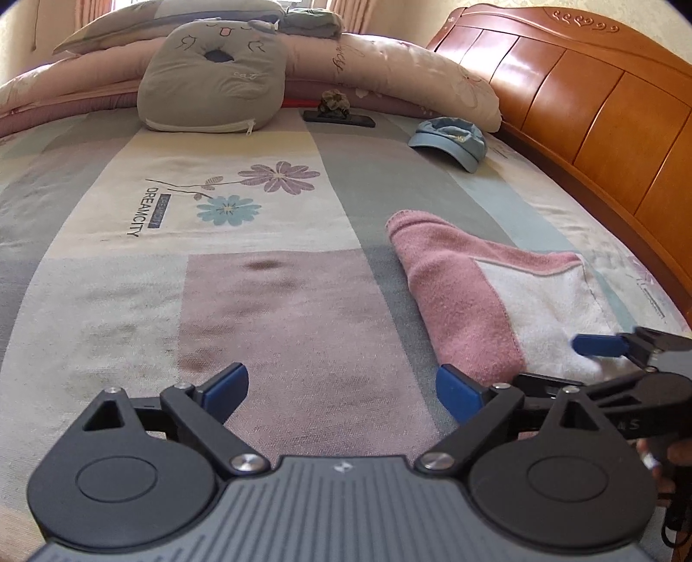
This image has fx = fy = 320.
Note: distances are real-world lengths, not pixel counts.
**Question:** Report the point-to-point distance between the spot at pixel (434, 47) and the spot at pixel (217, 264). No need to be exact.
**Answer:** About 172cm

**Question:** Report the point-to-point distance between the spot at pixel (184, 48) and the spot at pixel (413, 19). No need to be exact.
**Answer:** About 197cm

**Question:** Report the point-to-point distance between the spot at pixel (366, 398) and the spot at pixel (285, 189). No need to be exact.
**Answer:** About 29cm

